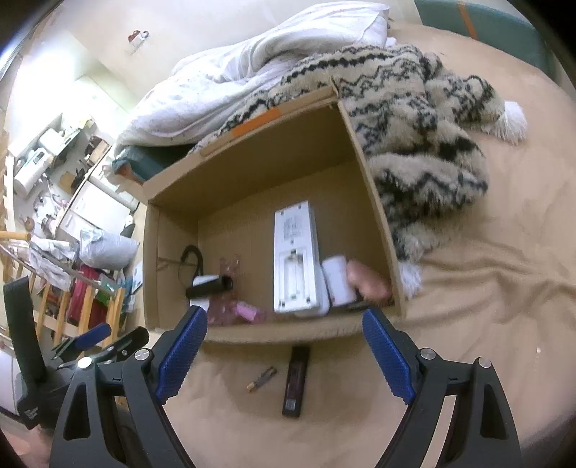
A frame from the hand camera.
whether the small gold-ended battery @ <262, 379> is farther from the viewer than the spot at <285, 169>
nope
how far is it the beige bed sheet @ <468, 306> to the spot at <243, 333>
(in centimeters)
21.6 centimeters
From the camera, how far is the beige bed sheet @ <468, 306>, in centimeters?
15.3 centimeters
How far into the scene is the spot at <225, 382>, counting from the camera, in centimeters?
24.0 centimeters
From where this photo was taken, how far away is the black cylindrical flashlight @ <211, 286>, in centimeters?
25.7 centimeters
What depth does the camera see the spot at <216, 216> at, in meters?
0.337 meters
